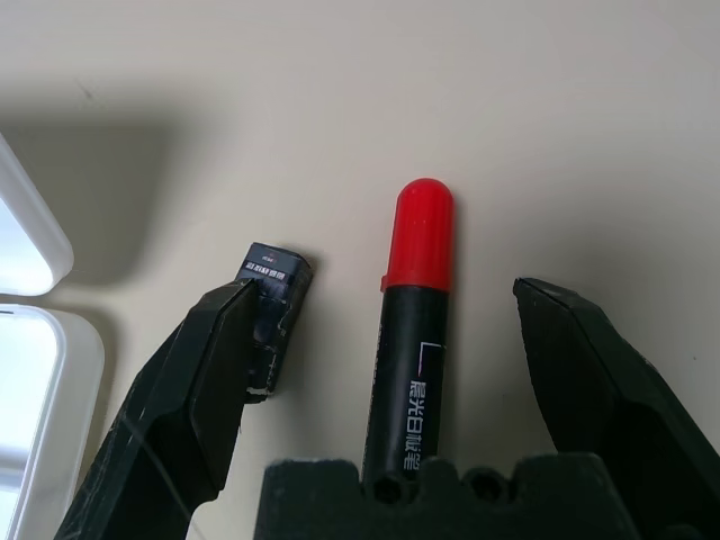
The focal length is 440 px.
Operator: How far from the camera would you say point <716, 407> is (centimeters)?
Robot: 10.4 centimeters
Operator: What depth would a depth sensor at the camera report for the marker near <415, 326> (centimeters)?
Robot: 10.9 centimeters
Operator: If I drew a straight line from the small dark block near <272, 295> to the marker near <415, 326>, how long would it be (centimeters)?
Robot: 4.0 centimeters
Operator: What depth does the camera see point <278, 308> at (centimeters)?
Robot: 12.1 centimeters
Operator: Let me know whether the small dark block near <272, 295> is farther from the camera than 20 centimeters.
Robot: no
